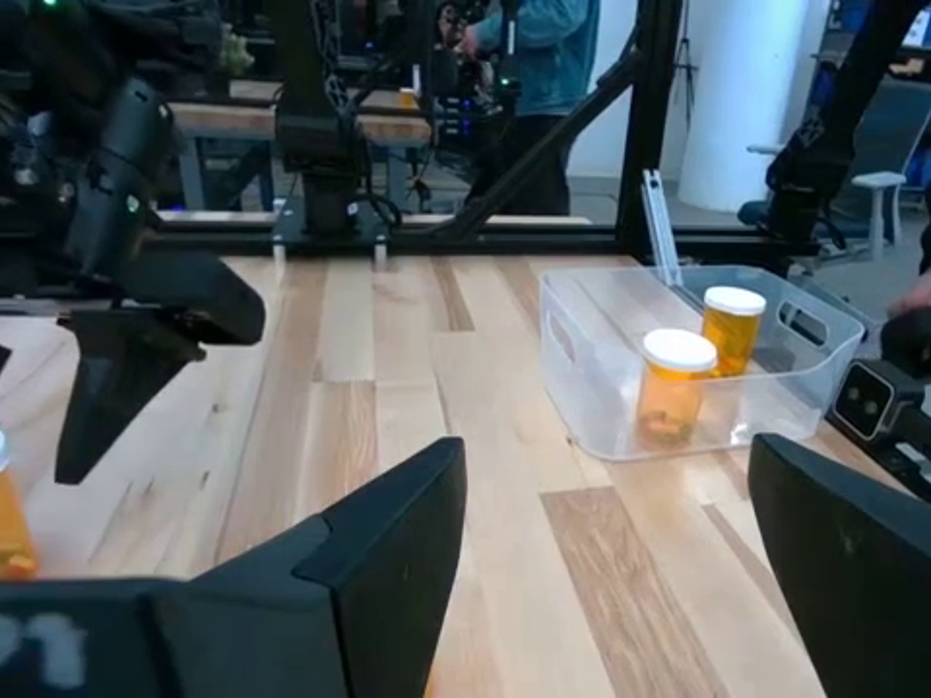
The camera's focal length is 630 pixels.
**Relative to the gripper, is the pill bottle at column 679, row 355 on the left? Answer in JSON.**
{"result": false}

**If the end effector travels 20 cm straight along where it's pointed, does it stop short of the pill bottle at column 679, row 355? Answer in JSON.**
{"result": true}

